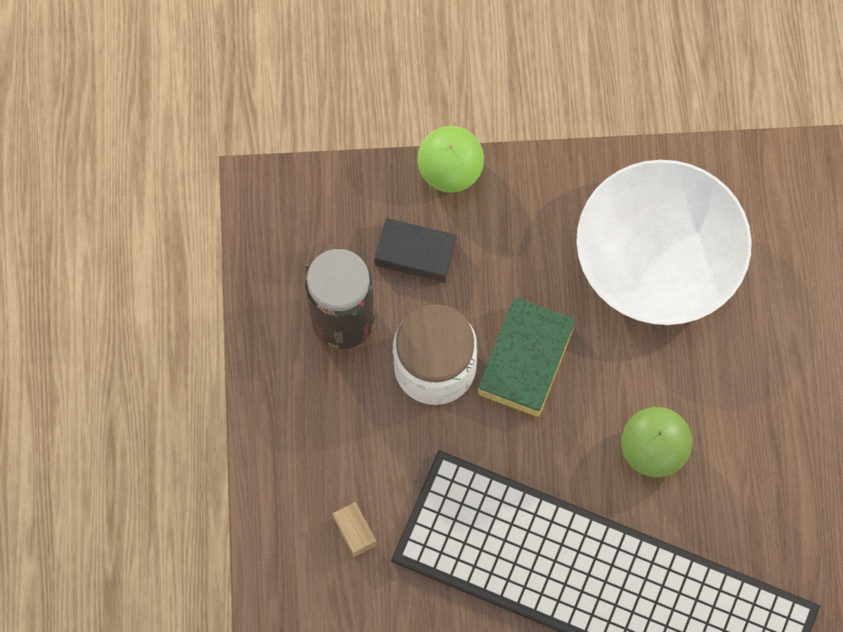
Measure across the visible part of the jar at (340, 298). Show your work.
True size ≈ 6.9 cm
Edge pixels: (308, 302), (373, 295)
Size in pixels = √((373 - 308)² + (302 - 295)²) = 65 px
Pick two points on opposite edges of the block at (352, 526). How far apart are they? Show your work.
True size ≈ 5.1 cm
Edge pixels: (343, 507), (365, 550)
Size in pixels = √((365 - 343)² + (550 - 507)²) = 48 px
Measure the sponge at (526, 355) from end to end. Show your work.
True size ≈ 11.4 cm
Edge pixels: (507, 405), (545, 308)
Size in pixels = √((545 - 507)² + (405 - 308)²) = 104 px
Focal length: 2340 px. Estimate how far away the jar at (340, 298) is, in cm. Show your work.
Depth = focal length · true size / size in pixels = 2340 · 6.9 / 65 = 248.4 cm
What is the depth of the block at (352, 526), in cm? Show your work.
Depth = focal length · true size / size in pixels = 2340 · 5.1 / 48 = 248.6 cm
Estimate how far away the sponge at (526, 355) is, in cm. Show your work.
Depth = focal length · true size / size in pixels = 2340 · 11.4 / 104 = 256.5 cm
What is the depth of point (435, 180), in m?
2.555
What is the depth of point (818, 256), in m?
2.577
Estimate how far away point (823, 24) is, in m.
3.440
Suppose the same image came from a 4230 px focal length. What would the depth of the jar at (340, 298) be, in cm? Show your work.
Depth = focal length · true size / size in pixels = 4230 · 6.9 / 65 = 449.0 cm
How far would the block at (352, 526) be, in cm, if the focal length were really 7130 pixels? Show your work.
Depth = focal length · true size / size in pixels = 7130 · 5.1 / 48 = 757.6 cm
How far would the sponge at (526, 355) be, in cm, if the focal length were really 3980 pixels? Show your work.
Depth = focal length · true size / size in pixels = 3980 · 11.4 / 104 = 436.3 cm
